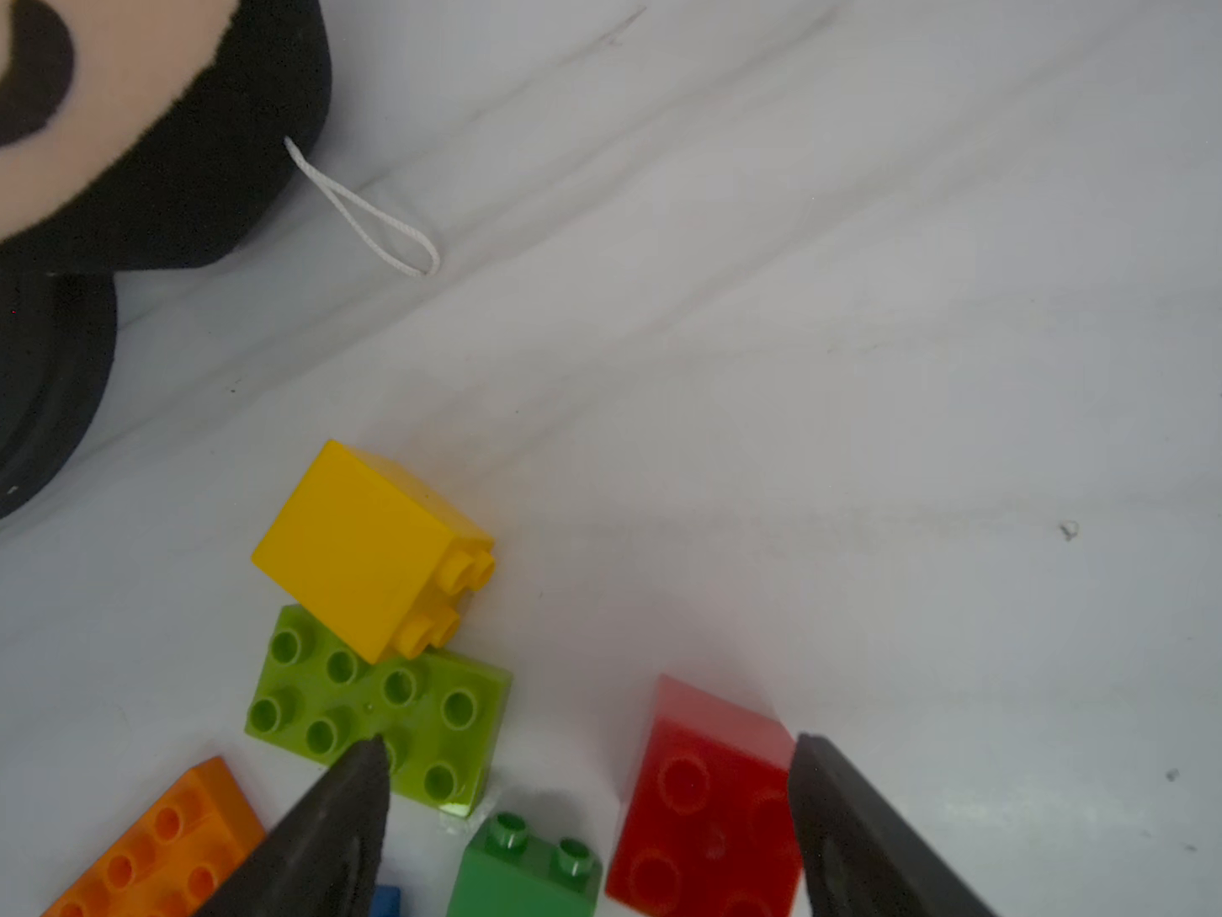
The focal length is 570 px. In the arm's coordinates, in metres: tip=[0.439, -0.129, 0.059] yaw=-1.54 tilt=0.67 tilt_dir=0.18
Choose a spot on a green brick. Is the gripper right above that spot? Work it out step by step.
Green brick: at (517, 895)
Where the gripper would land: (616, 705)
Offset right in the picture ~ -0.021 m
Offset up in the picture ~ -0.033 m
Picture right, in the arm's axes = (cos(yaw), sin(yaw)) = (cos(-1.54), sin(-1.54)) = (0.031, -1.000)
Picture up, in the arm's axes = (-sin(yaw), cos(yaw)) = (1.000, 0.031)
Move = offset right * picture right + offset up * picture up = -0.021 * (0.031, -1.000) + (-0.033) * (1.000, 0.031) = (-0.034, 0.020) m
Goal = tip + move = (0.439, -0.129) + (-0.034, 0.020) = (0.405, -0.109) m
Length of the move = sqrt((-0.034)**2 + 0.020**2) = 0.039 m
Lined up (within 0.02 m)? 0.039 >= 0.02, so no
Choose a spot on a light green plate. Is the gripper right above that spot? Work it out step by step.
Light green plate: at (378, 713)
Where the gripper would land: (616, 705)
Offset right in the picture ~ -0.059 m
Offset up in the picture ~ 0.000 m
Picture right, in the arm's axes = (cos(yaw), sin(yaw)) = (cos(-1.54), sin(-1.54)) = (0.031, -1.000)
Picture up, in the arm's axes = (-sin(yaw), cos(yaw)) = (1.000, 0.031)
Move = offset right * picture right + offset up * picture up = -0.059 * (0.031, -1.000) + 0.000 * (1.000, 0.031) = (-0.002, 0.059) m
Goal = tip + move = (0.439, -0.129) + (-0.002, 0.059) = (0.437, -0.070) m
Length of the move = sqrt((-0.002)**2 + 0.059**2) = 0.059 m
Lined up (within 0.02 m)? 0.059 >= 0.02, so no
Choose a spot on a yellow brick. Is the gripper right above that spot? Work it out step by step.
Yellow brick: at (368, 547)
Where the gripper would land: (616, 705)
Offset right in the picture ~ -0.051 m
Offset up in the picture ~ 0.037 m
Picture right, in the arm's axes = (cos(yaw), sin(yaw)) = (cos(-1.54), sin(-1.54)) = (0.031, -1.000)
Picture up, in the arm's axes = (-sin(yaw), cos(yaw)) = (1.000, 0.031)
Move = offset right * picture right + offset up * picture up = -0.051 * (0.031, -1.000) + 0.037 * (1.000, 0.031) = (0.035, 0.052) m
Goal = tip + move = (0.439, -0.129) + (0.035, 0.052) = (0.474, -0.077) m
Length of the move = sqrt(0.035**2 + 0.052**2) = 0.063 m
Lined up (within 0.02 m)? 0.063 >= 0.02, so no
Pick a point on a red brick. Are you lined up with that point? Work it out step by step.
Red brick: at (709, 825)
Where the gripper would land: (616, 705)
Offset right in the picture ~ 0.020 m
Offset up in the picture ~ -0.010 m
Picture right, in the arm's axes = (cos(yaw), sin(yaw)) = (cos(-1.54), sin(-1.54)) = (0.031, -1.000)
Picture up, in the arm's axes = (-sin(yaw), cos(yaw)) = (1.000, 0.031)
Move = offset right * picture right + offset up * picture up = 0.020 * (0.031, -1.000) + (-0.010) * (1.000, 0.031) = (-0.009, -0.020) m
Goal = tip + move = (0.439, -0.129) + (-0.009, -0.020) = (0.430, -0.149) m
Length of the move = sqrt((-0.009)**2 + (-0.020)**2) = 0.022 m
Lined up (within 0.02 m)? 0.022 >= 0.02, so no
